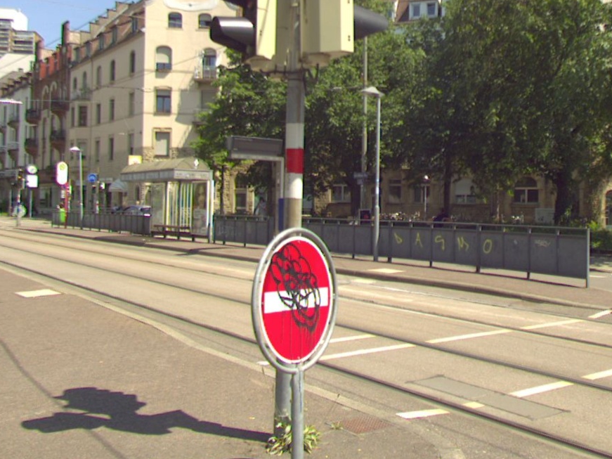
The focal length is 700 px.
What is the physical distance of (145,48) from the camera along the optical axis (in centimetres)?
5825

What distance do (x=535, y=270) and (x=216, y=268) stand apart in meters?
9.73

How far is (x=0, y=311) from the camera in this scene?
1060 cm

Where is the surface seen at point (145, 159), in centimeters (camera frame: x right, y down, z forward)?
(-1289, -559, 5830)

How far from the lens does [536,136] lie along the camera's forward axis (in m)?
24.7

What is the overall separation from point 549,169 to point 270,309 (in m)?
15.7

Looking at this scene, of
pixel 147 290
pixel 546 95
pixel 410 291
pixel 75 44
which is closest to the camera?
pixel 410 291

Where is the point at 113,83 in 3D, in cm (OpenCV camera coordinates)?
(-1746, -1304, 6545)

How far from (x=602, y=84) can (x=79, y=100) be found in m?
61.3

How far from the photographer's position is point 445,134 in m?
25.9

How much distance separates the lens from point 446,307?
11858 millimetres

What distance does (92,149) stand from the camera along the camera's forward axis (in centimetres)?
6952

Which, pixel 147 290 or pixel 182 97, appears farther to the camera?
pixel 182 97

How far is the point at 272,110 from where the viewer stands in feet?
120

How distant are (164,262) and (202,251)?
7.62 feet

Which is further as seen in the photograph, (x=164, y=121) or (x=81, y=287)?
(x=164, y=121)

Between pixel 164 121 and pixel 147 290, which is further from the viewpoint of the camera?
pixel 164 121

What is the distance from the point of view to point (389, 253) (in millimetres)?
16591

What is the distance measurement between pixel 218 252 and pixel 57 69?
65241 millimetres

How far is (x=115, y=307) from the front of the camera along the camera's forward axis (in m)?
12.2

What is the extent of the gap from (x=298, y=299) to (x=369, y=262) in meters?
4.27

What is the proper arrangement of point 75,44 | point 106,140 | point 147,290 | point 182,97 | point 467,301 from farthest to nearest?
point 75,44
point 106,140
point 182,97
point 147,290
point 467,301

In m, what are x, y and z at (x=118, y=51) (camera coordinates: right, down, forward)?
(-16.69, -15.54, 63.97)
